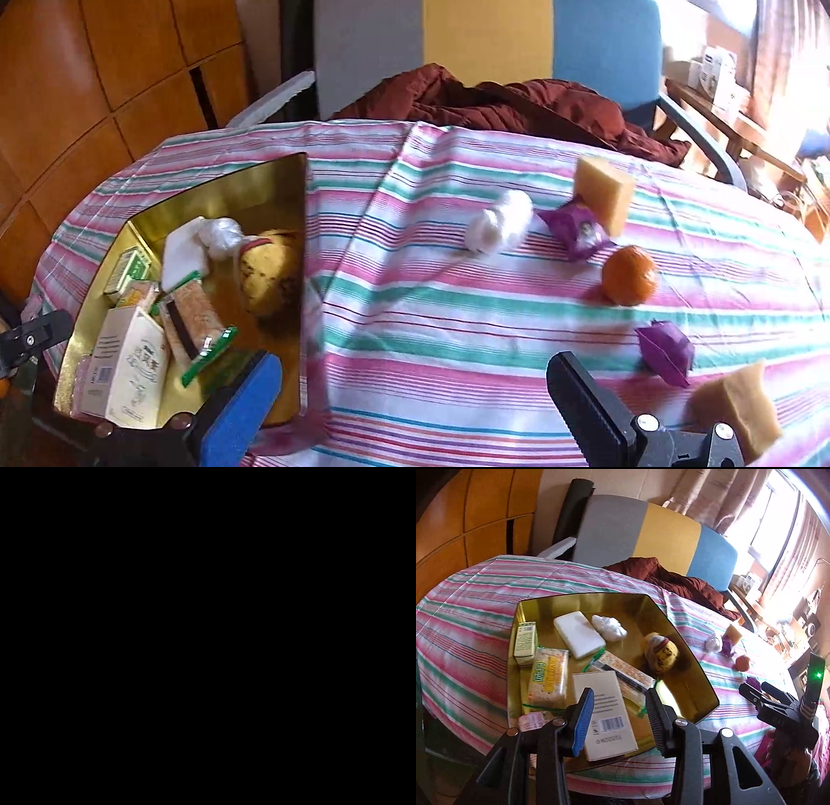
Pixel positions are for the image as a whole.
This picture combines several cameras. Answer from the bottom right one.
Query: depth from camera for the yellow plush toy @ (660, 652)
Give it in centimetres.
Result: ~24.9cm
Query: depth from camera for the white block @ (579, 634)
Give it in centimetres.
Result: ~26.6cm
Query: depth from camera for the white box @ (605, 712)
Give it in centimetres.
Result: ~15.5cm
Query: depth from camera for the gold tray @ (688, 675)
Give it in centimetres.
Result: ~26.4cm
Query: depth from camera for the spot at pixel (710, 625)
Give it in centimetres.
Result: ~45.2cm
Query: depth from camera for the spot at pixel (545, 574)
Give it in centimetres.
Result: ~41.1cm
